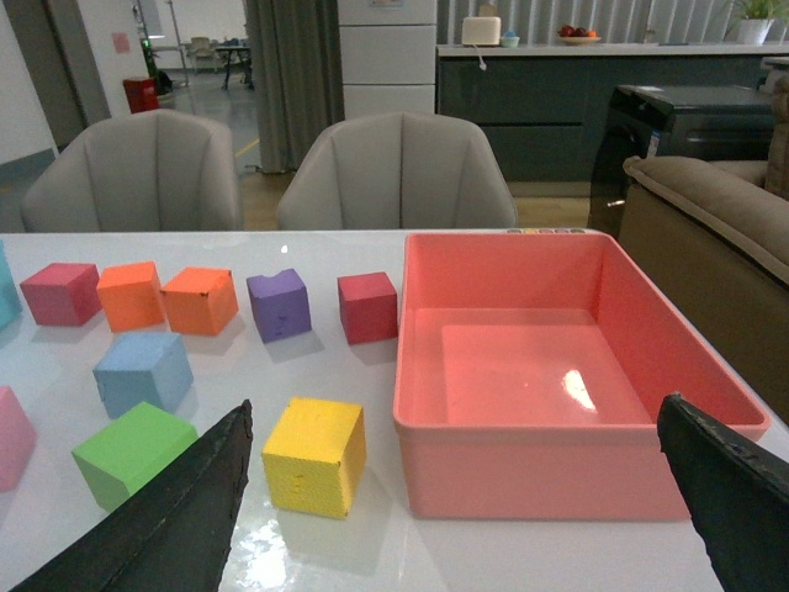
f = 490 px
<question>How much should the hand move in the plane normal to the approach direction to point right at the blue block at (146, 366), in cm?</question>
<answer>23.3 centimeters left, 20.1 centimeters down.</answer>
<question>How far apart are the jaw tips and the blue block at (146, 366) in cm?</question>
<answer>41.3 centimeters.</answer>
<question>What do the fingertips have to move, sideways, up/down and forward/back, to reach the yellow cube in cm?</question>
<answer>6.5 centimeters left, 19.8 centimeters down, 17.5 centimeters forward.</answer>
